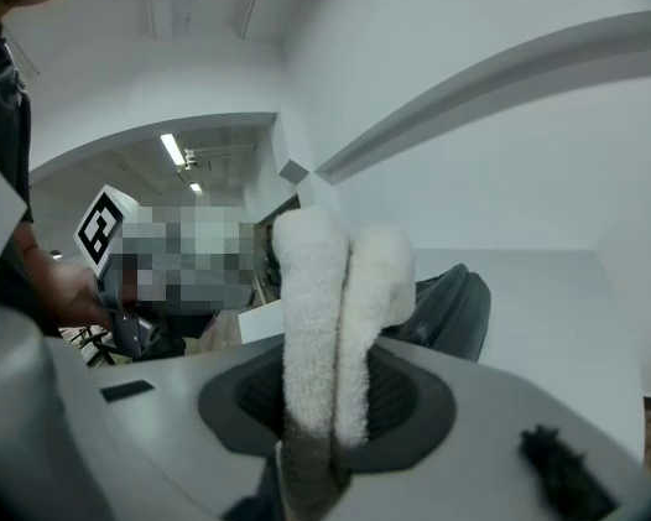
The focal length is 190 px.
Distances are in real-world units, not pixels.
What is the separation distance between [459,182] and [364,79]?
755mm

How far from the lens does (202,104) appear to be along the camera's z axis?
1.085 metres

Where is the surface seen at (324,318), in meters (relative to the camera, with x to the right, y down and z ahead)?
(0.000, 0.025, 0.079)

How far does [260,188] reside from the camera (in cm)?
347.8

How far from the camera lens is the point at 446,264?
68.4 cm

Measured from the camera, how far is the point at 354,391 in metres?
0.081

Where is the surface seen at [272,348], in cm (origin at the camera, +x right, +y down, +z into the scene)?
(-2.5, 4.1, 8.3)

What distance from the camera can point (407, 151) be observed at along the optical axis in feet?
2.810

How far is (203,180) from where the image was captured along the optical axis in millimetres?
4255

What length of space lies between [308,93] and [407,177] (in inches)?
44.41

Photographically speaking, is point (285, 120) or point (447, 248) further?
point (285, 120)

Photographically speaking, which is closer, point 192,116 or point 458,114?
point 458,114

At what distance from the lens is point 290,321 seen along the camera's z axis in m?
0.080

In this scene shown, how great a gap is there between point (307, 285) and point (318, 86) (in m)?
1.634

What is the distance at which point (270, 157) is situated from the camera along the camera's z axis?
99.45 inches

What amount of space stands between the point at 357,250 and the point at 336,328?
41mm

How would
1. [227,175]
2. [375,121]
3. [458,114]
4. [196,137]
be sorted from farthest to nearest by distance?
[227,175], [196,137], [375,121], [458,114]

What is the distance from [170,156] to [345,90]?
3.373 m

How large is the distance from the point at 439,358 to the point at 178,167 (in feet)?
15.373

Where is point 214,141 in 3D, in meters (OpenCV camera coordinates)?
(-2.230, -2.301, 2.948)

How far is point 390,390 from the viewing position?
0.070 m

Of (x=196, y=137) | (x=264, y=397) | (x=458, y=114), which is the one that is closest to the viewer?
(x=264, y=397)

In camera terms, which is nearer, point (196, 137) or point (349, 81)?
point (349, 81)
